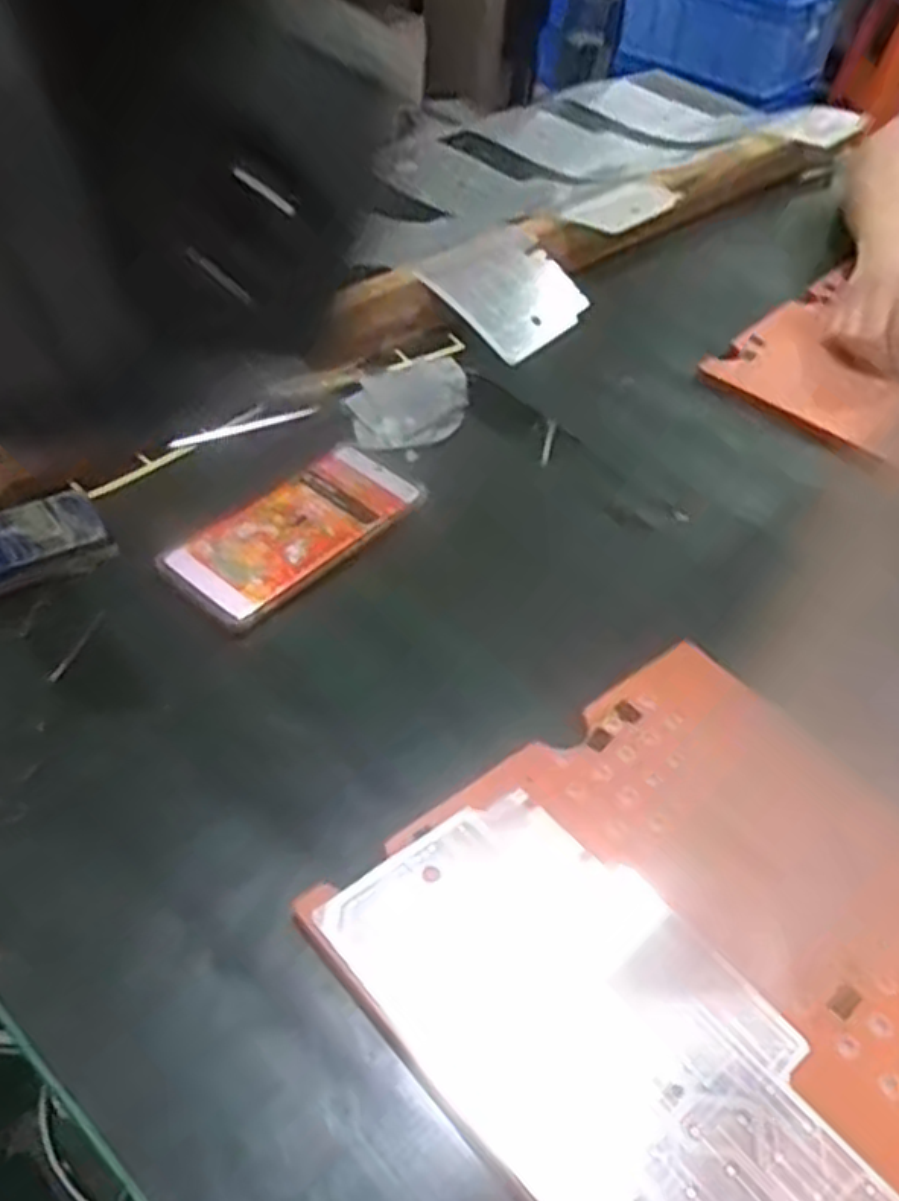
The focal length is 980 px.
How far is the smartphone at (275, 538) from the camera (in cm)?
61.9
